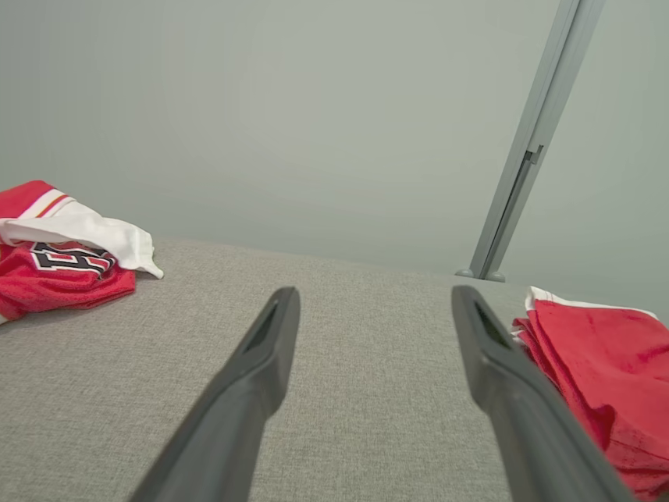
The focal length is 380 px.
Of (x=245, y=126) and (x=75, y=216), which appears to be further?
(x=245, y=126)

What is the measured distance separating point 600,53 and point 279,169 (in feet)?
1.883

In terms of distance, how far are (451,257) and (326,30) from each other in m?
0.456

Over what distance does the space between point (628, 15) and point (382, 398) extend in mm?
715

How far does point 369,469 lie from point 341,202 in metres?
0.555

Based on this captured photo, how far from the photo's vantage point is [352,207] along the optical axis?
725 mm

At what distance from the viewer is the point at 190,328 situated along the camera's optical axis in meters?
0.307

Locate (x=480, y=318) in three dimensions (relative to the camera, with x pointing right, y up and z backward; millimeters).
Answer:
(35, -16, -88)

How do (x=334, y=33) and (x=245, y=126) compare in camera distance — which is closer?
(x=334, y=33)

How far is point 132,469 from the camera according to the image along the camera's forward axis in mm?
203

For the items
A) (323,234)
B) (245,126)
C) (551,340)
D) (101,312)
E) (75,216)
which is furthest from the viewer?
(323,234)

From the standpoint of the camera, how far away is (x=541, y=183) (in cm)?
69.1

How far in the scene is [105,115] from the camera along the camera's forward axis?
0.681 meters

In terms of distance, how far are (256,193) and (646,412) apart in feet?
2.121

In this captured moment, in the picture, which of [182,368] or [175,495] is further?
[182,368]

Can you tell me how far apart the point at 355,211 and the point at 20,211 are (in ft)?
1.597

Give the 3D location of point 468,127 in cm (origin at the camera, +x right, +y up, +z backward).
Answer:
(23.2, 21.4, -65.1)

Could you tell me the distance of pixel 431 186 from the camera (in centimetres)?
69.9

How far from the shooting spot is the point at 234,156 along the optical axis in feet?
2.293

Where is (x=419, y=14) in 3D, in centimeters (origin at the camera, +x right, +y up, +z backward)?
(13.0, 36.1, -58.7)

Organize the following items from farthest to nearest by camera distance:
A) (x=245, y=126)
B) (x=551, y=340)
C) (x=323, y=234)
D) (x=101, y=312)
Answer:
(x=323, y=234) > (x=245, y=126) > (x=101, y=312) > (x=551, y=340)

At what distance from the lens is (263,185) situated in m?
0.718

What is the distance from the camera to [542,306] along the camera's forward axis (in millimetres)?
295
